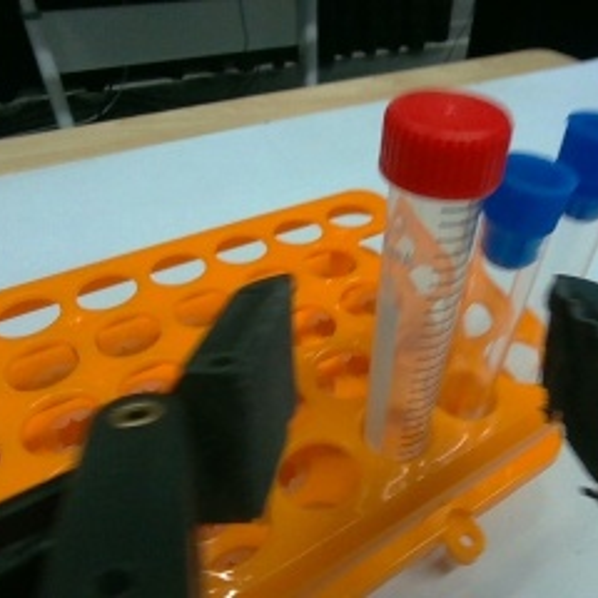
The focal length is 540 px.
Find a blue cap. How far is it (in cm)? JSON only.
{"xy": [526, 203], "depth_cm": 9.9}
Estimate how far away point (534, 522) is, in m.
0.170
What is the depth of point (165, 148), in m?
0.342
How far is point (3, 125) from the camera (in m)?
1.668
